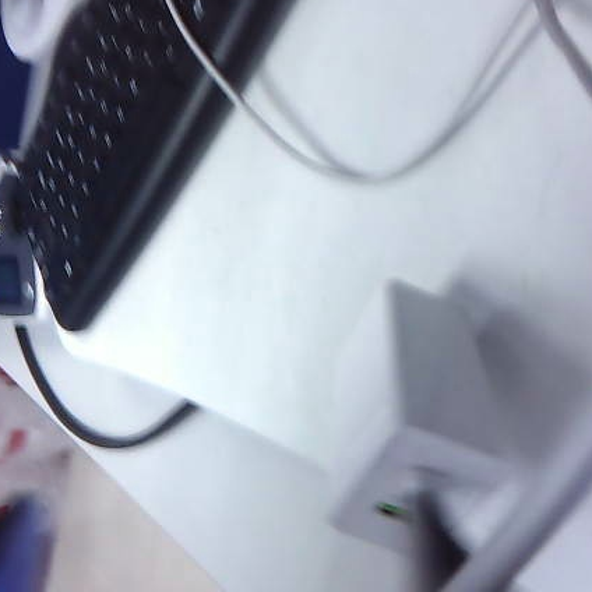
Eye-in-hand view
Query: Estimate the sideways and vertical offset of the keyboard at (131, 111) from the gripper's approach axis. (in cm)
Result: left 7.9, down 3.4
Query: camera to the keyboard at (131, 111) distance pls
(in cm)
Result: 35.1
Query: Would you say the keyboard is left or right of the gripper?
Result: left
